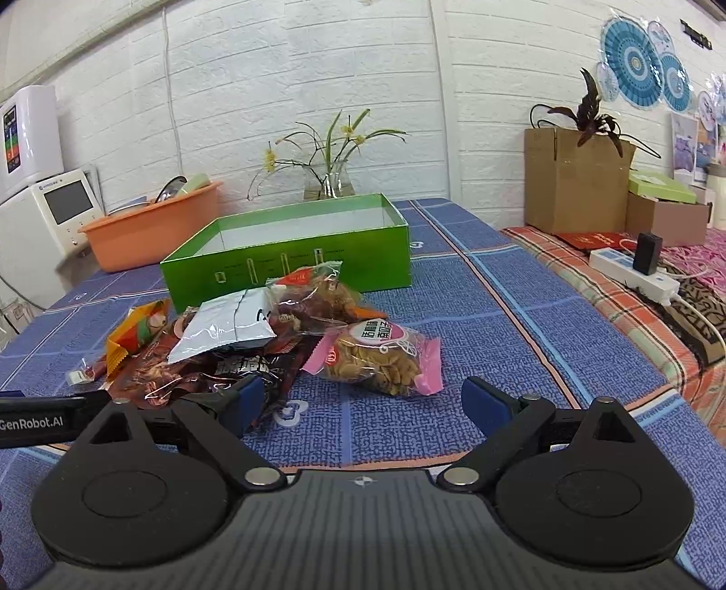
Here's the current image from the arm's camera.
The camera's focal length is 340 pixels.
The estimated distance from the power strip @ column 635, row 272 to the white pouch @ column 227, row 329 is 0.600 metres.
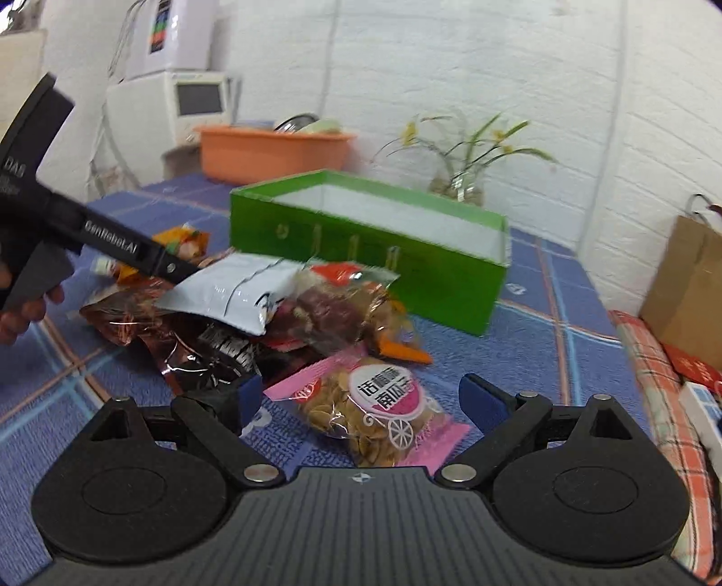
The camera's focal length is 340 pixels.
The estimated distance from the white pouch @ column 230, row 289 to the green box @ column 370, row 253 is 0.136 metres.
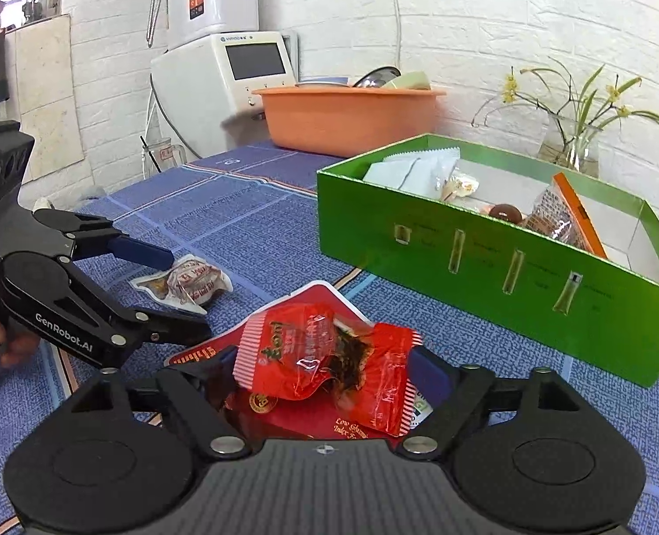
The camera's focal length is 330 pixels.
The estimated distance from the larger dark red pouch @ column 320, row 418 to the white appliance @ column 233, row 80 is 0.745 metres.
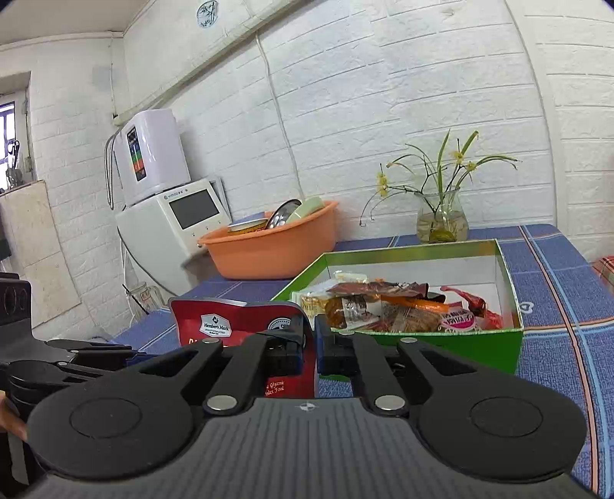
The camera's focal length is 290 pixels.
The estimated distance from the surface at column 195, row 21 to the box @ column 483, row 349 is 1.195 metres.
